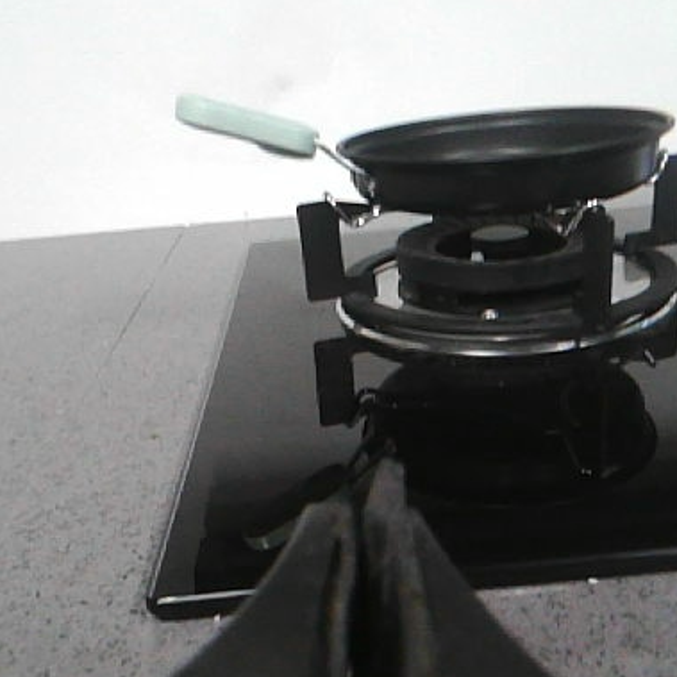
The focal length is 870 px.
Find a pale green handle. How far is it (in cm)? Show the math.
Location: (288, 136)
Endpoints: (175, 105), (315, 143)
Apparent size = √((315 - 175)² + (143 - 105)²) = 145 px
True size ≈ 6.4 cm
Distance from the camera = focal length × true size / apparent size = 870 × 6.4 / 145 = 38.4 cm
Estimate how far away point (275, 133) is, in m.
0.40
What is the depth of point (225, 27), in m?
0.67
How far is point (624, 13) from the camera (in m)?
0.68
